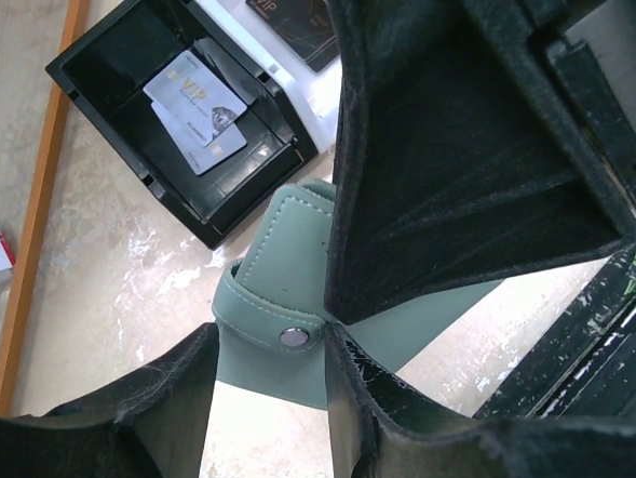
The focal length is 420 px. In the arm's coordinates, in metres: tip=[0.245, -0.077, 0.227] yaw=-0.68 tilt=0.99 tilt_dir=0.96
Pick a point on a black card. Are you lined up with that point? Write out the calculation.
Black card: pixel (301, 22)
Where the gripper would land, going straight down: (272, 334)
Offset right in the picture ≈ -0.004 m
Offset up in the picture ≈ 0.281 m
Picture right, in the arm's axes = (cos(yaw), sin(yaw)) = (cos(-0.68), sin(-0.68)) = (0.778, -0.629)
Picture up, in the arm's axes = (-sin(yaw), cos(yaw)) = (0.629, 0.778)
Move = offset right · picture right + offset up · picture up = -0.004 · (0.778, -0.629) + 0.281 · (0.629, 0.778) = (0.174, 0.221) m
Goal = tip + move = (0.245, -0.077) + (0.174, 0.221) = (0.419, 0.144) m
Length of the move = √(0.174² + 0.221²) = 0.281 m
Lined up (within 0.02 m)? 0.281 ≥ 0.02, so no
